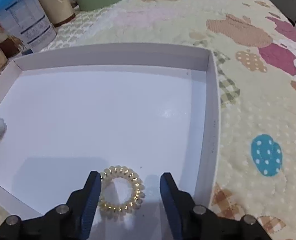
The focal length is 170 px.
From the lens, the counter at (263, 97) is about 17 centimetres away.
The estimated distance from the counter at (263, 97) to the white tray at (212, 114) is 9 centimetres.
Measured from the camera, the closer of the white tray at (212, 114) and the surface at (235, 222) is the surface at (235, 222).
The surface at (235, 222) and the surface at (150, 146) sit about 10 centimetres from each other.
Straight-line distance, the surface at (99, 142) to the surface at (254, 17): 40 centimetres.
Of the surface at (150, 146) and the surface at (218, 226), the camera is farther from the surface at (150, 146).
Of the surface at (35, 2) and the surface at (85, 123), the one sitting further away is the surface at (35, 2).
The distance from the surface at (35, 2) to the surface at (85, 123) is 30 centimetres.
